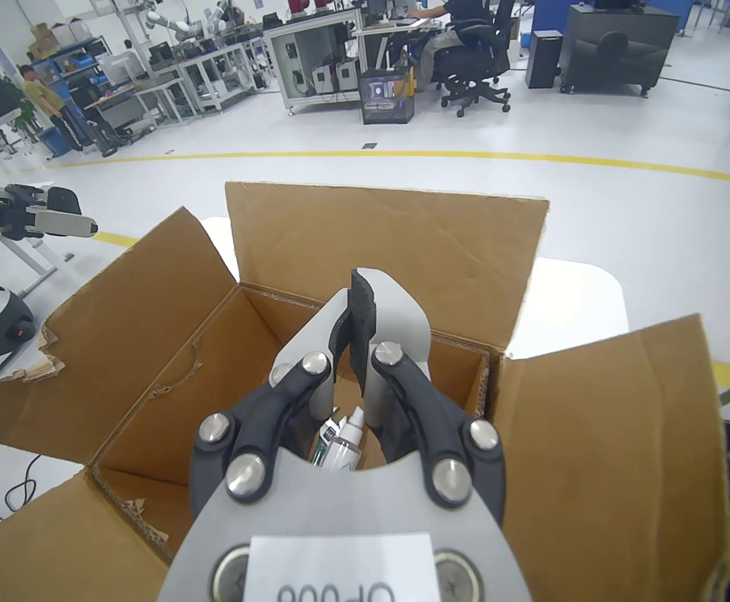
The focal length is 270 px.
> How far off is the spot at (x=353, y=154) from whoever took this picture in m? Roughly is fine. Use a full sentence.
From where the picture was taken, the spot at (x=353, y=154) is about 2.2m away.
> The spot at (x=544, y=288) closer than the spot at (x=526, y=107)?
yes
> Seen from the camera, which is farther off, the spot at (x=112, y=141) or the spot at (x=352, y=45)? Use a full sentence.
Comparing the spot at (x=352, y=45) and the spot at (x=112, y=141), the more distant object is the spot at (x=112, y=141).
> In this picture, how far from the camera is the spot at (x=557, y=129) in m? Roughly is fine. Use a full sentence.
The image puts the spot at (x=557, y=129) at a depth of 1.9m.
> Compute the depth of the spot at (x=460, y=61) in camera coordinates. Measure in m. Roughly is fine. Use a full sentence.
The camera is separated from the spot at (x=460, y=61) by 2.0m.
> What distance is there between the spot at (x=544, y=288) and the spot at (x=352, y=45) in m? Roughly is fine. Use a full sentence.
Measured in 3D, the distance from the spot at (x=544, y=288) to the spot at (x=352, y=45) is 3.2m.
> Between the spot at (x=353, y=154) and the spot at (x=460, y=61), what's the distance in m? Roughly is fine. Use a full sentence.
Measured in 3D, the distance from the spot at (x=353, y=154) to the spot at (x=460, y=61) is 1.1m.
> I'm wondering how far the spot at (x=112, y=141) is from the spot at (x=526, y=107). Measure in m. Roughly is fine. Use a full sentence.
In the real scene, the spot at (x=526, y=107) and the spot at (x=112, y=141) are separated by 5.3m, point to point.
